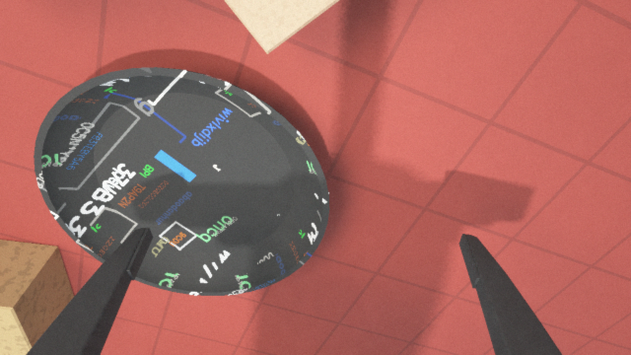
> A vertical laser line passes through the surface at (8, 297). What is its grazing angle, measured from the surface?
0°
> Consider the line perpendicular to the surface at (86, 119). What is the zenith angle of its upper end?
43°
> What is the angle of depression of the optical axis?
54°
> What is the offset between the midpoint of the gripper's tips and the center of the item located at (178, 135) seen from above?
5 cm
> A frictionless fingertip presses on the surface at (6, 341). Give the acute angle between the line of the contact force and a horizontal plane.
90°
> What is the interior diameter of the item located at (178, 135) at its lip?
11 cm
